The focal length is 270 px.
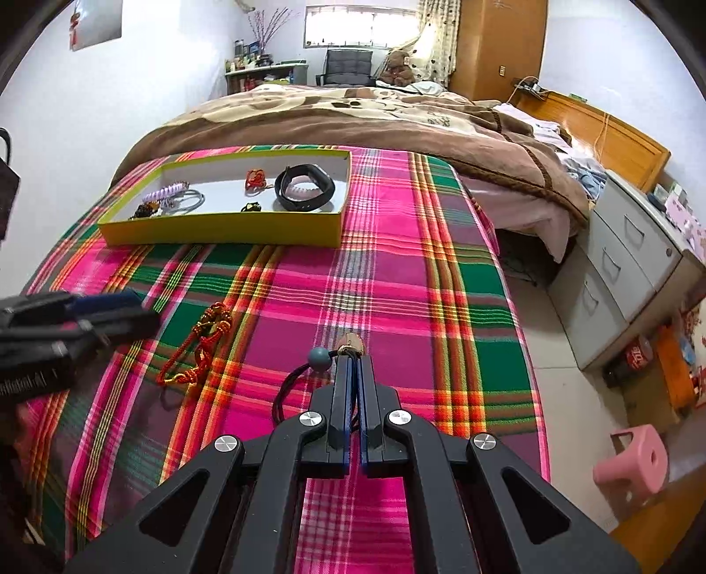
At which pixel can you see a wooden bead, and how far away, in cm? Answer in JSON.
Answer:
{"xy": [351, 342], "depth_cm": 13.5}

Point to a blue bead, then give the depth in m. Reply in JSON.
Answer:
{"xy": [320, 359], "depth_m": 0.139}

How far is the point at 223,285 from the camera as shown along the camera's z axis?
0.186 m

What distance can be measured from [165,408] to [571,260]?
3.718ft

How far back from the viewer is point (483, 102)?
1522mm

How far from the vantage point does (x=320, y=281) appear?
0.635 ft

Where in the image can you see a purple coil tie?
[168,192]

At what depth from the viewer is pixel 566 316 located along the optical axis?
77.8 centimetres

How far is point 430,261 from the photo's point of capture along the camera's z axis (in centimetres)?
21.4

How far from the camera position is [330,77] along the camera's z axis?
1.986 metres

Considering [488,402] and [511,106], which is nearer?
[488,402]

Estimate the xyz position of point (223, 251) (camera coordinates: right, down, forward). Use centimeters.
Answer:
(-10.8, -3.9, 21.2)

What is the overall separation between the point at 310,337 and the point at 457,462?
0.117m

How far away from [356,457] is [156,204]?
0.315 metres

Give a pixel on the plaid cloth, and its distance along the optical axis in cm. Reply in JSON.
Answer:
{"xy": [397, 287], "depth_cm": 19.3}

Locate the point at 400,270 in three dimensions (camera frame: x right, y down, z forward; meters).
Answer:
(0.038, -0.020, 0.205)

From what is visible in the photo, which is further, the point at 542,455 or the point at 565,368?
the point at 565,368

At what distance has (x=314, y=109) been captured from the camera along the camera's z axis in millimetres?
765

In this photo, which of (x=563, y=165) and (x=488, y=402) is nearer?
(x=488, y=402)

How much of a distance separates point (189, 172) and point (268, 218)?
0.734 feet

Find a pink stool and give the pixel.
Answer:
(636, 459)

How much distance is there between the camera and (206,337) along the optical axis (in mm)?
152

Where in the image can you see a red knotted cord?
(208,336)
